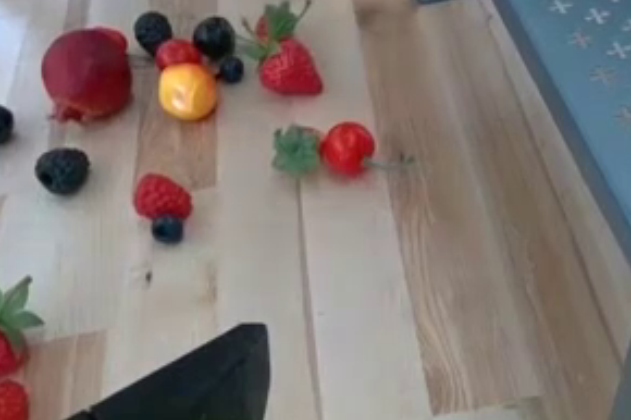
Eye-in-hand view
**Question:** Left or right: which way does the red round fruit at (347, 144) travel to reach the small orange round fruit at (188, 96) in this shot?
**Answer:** left

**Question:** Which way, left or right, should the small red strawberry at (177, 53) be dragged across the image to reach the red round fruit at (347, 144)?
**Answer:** right

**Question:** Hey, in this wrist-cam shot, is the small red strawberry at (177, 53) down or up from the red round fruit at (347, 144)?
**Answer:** up

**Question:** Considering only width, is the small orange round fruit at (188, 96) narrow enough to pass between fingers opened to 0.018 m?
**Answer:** no

